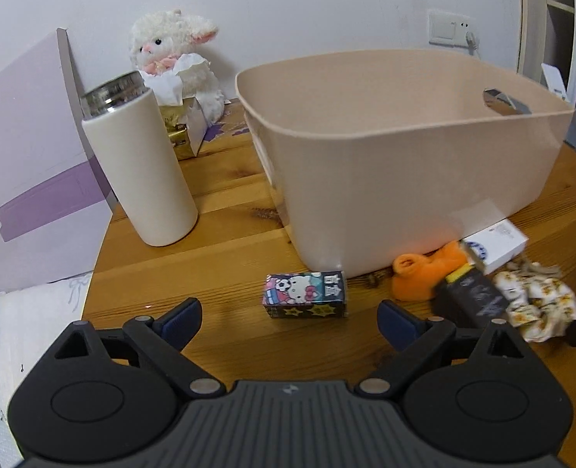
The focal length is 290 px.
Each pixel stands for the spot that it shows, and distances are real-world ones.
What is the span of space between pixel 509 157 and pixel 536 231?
0.122 meters

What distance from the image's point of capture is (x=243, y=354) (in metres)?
0.172

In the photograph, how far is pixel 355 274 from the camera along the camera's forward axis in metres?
0.190

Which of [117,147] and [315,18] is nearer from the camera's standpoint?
[117,147]

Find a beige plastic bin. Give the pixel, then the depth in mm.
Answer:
(407,142), 118 mm

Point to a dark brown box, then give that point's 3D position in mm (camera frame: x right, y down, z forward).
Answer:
(470, 302), at (105, 39, 139)

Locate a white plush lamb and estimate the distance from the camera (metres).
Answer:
[174, 53], 0.366 metres

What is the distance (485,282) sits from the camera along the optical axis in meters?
0.146

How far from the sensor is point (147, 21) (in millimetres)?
325

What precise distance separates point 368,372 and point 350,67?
0.950 ft

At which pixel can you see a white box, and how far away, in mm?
[494,244], 184 mm

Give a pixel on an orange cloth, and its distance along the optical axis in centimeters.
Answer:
[425, 270], 16.8 centimeters

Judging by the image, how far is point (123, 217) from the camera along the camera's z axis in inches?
11.73

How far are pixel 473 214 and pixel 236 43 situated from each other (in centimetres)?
51.1

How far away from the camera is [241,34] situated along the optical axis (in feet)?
1.489

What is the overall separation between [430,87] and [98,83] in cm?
59.4

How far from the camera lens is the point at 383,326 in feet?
0.416

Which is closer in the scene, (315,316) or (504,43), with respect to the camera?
(315,316)

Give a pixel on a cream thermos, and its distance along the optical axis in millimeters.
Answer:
(139,166), 196 millimeters

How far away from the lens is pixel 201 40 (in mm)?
383

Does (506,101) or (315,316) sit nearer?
(315,316)

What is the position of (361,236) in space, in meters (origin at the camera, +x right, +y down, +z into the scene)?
(0.042, 0.001, 0.160)

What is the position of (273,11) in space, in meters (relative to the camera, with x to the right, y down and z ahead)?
(-0.029, -0.425, 0.431)
